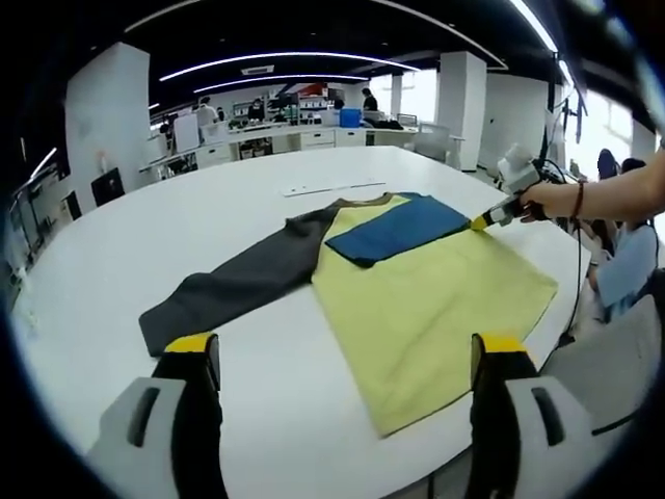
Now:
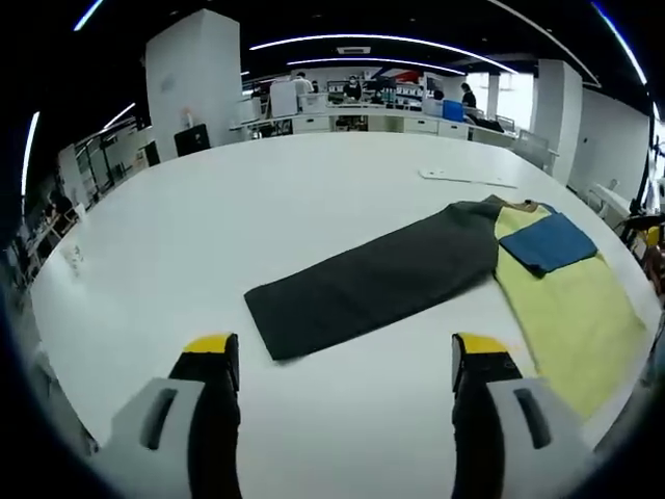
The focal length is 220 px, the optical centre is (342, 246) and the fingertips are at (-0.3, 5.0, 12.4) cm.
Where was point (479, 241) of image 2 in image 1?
[305, 247]
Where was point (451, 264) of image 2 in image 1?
[279, 271]
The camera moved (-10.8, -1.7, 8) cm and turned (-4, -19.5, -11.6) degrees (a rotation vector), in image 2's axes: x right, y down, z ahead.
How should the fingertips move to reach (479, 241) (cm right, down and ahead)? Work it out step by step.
Match in image 1: (305, 247)
Lens distortion: too large to triangulate
Depth by eye: about 25.8 cm
Right of the camera: about 18.7 cm
Down from the camera: about -0.7 cm
Offset = (right, down, depth) - fingertips = (18.7, -0.7, 25.8) - (-0.3, 5.0, 12.4) = (19.0, -5.7, 13.4) cm
If I closed now, would that point be between the fingertips? no
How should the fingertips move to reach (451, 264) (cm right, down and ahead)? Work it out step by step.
Match in image 1: (279, 271)
Lens distortion: too large to triangulate
Depth by eye: about 23.4 cm
Right of the camera: about 12.8 cm
Down from the camera: about 2.1 cm
Offset = (right, down, depth) - fingertips = (12.8, 2.1, 23.4) - (-0.3, 5.0, 12.4) = (13.1, -2.9, 11.0) cm
If I closed now, would that point be between the fingertips? no
